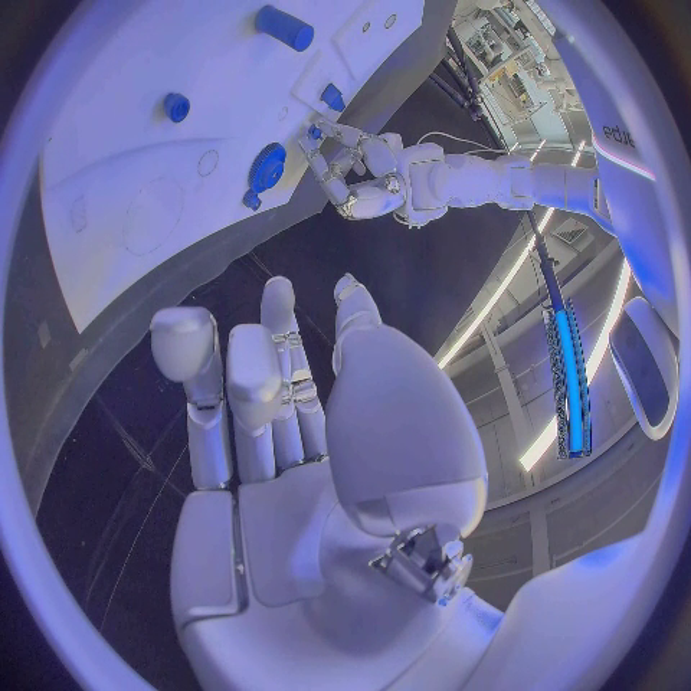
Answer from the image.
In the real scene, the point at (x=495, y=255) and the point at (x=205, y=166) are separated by forty-nine inches, point to point.
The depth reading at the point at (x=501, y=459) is sixty-six inches.
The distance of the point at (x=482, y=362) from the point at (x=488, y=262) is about seventy-five inches.
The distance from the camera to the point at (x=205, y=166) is five inches.
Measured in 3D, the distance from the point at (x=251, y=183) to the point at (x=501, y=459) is one hundred eleven inches.
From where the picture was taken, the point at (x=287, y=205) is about sixteen inches away.
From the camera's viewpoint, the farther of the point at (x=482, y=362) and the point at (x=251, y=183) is the point at (x=482, y=362).
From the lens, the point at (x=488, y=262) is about thirty-three inches away.
